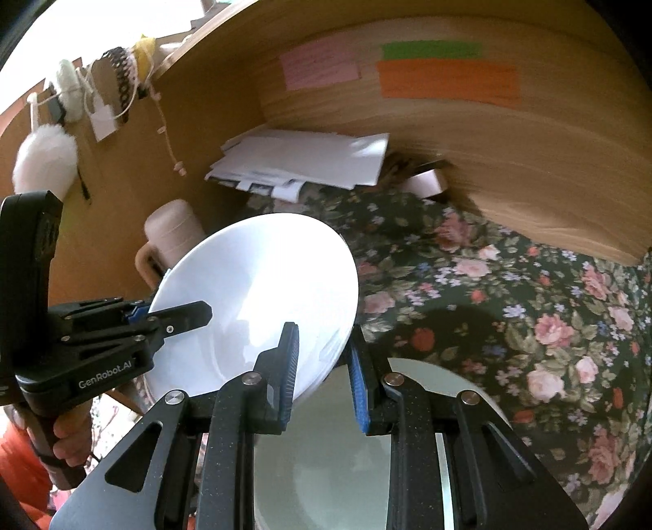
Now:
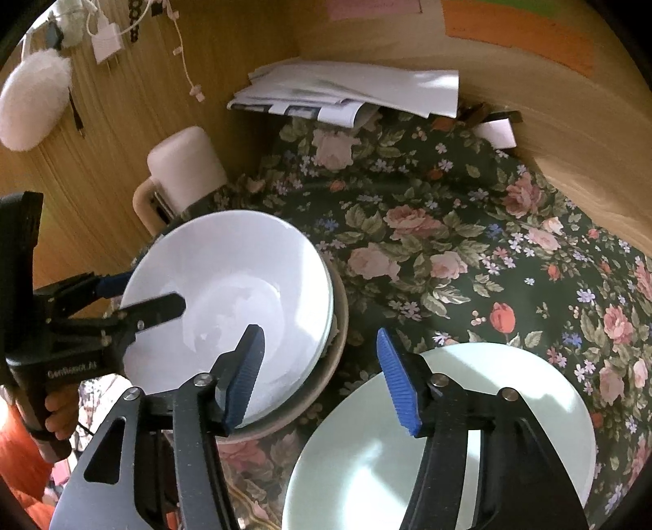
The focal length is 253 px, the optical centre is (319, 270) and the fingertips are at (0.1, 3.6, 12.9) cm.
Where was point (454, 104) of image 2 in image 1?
[377, 171]
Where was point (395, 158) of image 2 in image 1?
[336, 219]
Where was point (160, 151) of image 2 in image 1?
[154, 220]
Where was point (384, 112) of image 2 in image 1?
[323, 185]
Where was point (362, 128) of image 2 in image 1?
[309, 197]
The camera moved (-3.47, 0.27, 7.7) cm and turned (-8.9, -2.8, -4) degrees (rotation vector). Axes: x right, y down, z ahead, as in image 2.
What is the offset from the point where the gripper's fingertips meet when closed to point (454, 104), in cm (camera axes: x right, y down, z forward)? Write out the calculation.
Match in image 1: (377, 171)
Lens distortion: too large to triangulate
Estimated depth ≈ 16.5 cm
Right of the camera ≈ 12.1 cm
Down from the camera ≈ -14.8 cm
Offset = (right, down, depth) - fingertips = (12.1, -14.8, 16.5) - (0.1, 3.6, 12.9) = (12.0, -18.4, 3.6) cm
Between the fingers? no
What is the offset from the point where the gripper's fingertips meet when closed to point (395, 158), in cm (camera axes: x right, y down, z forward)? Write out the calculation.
Match in image 1: (336, 219)
Lens distortion: too large to triangulate
Estimated depth ≈ 24.6 cm
Right of the camera ≈ 8.2 cm
Down from the camera ≈ -12.1 cm
Offset = (right, down, depth) - fingertips = (8.2, -12.1, 24.6) - (0.1, 3.6, 12.9) = (8.1, -15.7, 11.7) cm
Between the fingers? no
